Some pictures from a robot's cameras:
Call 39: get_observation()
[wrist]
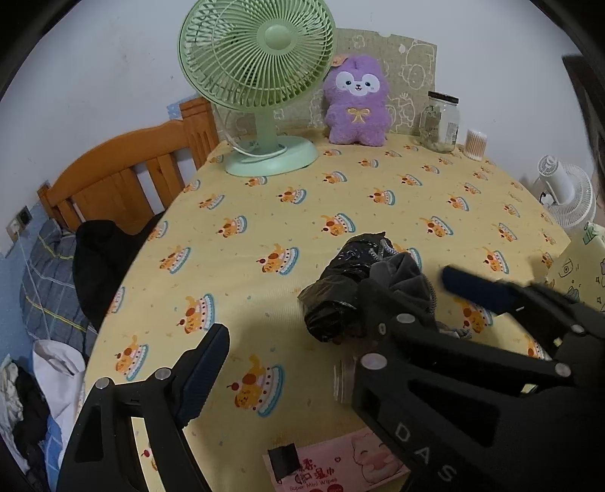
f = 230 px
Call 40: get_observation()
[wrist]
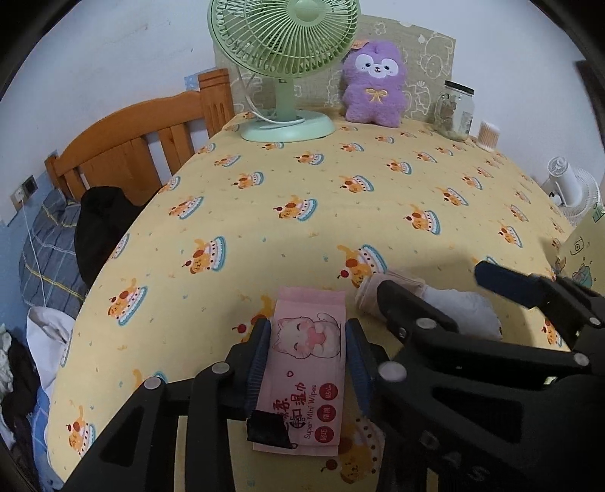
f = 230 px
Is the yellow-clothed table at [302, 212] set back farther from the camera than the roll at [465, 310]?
yes
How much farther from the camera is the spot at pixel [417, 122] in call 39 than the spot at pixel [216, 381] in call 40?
39.7 centimetres
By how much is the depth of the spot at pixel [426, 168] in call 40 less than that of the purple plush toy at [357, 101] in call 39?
9.6 centimetres
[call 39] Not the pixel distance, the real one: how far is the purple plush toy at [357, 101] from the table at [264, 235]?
34.5 centimetres
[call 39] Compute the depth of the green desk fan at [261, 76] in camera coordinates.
20.7 centimetres
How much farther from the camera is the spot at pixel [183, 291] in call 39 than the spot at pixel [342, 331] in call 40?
7.7 centimetres
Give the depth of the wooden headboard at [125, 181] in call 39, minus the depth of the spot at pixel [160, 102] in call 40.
11.8 centimetres
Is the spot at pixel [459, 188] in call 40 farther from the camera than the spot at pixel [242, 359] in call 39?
yes
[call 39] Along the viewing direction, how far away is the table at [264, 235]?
24.1 centimetres
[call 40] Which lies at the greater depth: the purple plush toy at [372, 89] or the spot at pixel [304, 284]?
the purple plush toy at [372, 89]
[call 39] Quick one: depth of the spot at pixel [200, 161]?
51.6 centimetres
